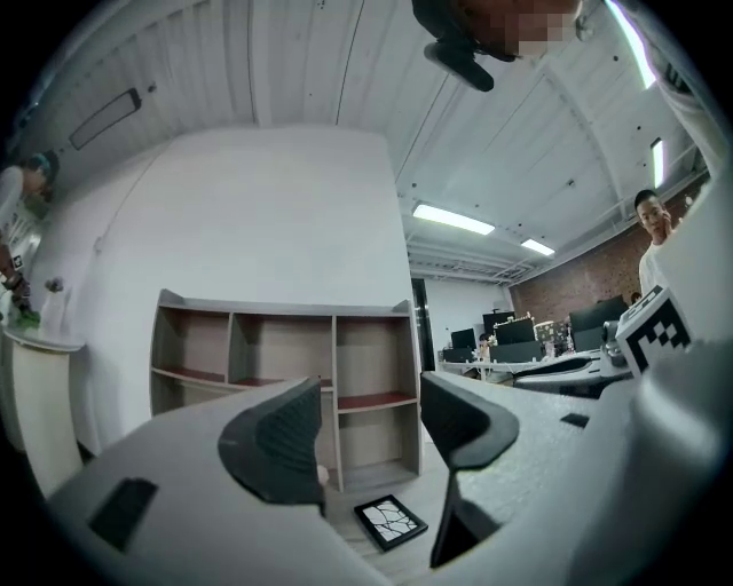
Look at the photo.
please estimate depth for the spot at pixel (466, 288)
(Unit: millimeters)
4386 mm.
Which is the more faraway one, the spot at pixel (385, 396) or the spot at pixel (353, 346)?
The spot at pixel (353, 346).
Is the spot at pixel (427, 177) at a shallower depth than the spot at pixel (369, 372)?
No.
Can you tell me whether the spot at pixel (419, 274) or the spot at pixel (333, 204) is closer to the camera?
The spot at pixel (333, 204).
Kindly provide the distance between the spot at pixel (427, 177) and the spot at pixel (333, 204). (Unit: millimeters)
1540 mm.
